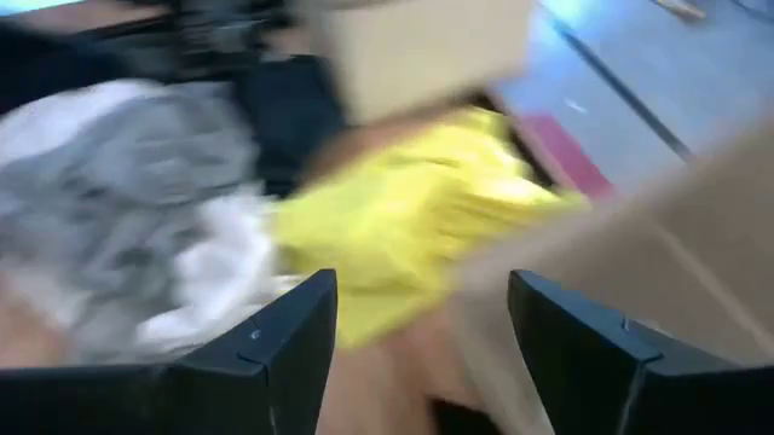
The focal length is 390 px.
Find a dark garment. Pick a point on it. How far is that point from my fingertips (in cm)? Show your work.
Where the fingertips would meet: pixel (432, 285), depth ≈ 10.9 cm
Dark garment: pixel (283, 91), depth ≈ 48.2 cm
Forward = object depth − fingertip depth = 48.2 − 10.9 = 37.3 cm
Right of the fingertips ≈ -14.7 cm
Down from the fingertips ≈ -17.6 cm
Total distance = √(forward² + right² + down²) = √(37.3² + (-14.7)² + (-17.6)²) = 43.8 cm
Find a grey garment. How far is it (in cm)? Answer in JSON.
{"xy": [103, 197], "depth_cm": 40.6}
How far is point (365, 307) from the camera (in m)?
0.438
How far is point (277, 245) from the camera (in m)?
0.409
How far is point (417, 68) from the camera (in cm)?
49.2
